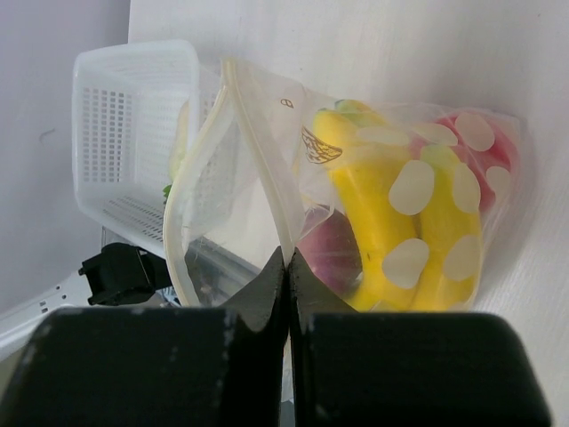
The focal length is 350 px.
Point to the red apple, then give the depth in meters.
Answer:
[484,134], 0.242 meters

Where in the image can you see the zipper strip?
(255, 143)

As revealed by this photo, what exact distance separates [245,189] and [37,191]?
0.457 m

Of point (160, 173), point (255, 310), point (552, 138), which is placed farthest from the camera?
point (160, 173)

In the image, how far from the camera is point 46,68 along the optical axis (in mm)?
602

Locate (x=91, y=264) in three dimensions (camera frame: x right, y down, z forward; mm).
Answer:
(-282, 88, 484)

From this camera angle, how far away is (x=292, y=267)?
115 millimetres

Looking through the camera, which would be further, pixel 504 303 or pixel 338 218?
pixel 504 303

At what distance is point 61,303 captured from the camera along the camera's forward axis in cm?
45.0

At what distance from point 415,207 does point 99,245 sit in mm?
773

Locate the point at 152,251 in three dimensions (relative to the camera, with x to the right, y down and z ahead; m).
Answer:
(-0.179, 0.063, 0.454)

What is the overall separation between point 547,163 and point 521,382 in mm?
309

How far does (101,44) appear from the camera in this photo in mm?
655

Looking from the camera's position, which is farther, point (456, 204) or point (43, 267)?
point (43, 267)

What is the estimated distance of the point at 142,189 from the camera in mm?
611

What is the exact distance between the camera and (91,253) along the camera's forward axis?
0.757m

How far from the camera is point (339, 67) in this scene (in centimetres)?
36.9

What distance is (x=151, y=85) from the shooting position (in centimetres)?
53.5

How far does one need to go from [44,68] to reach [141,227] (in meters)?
0.366
